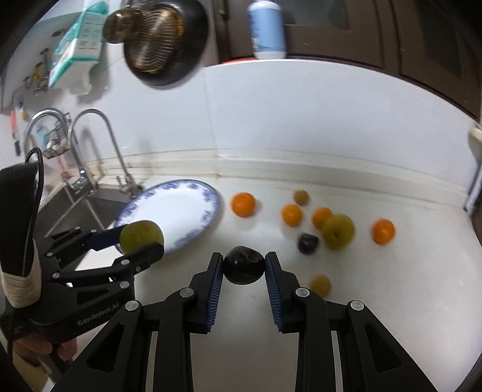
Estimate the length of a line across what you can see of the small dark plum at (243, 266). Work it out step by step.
Actual size: about 2.5 cm
Edges: (237, 284), (250, 247)
Size in pixels = sqrt((250 - 237)^2 + (284 - 247)^2) = 39 px
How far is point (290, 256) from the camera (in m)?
0.237
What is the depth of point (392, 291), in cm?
16.5
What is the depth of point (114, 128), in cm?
42.1
